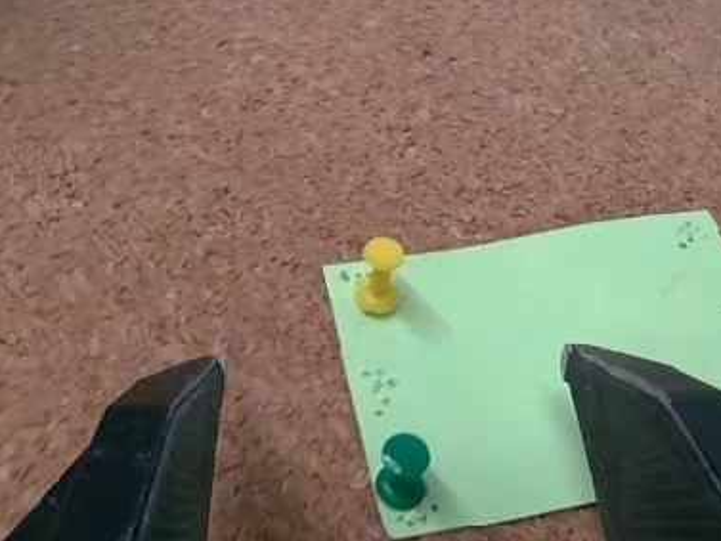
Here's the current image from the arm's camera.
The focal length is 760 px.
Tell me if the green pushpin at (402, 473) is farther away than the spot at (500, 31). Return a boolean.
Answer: False
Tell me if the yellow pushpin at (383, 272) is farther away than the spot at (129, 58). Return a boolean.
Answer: False
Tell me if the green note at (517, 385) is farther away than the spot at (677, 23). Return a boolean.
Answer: False
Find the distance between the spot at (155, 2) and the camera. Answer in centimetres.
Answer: 18.0 cm.
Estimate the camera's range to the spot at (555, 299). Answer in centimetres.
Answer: 13.8 cm.
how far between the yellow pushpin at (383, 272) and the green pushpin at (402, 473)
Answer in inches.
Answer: 1.4 in.
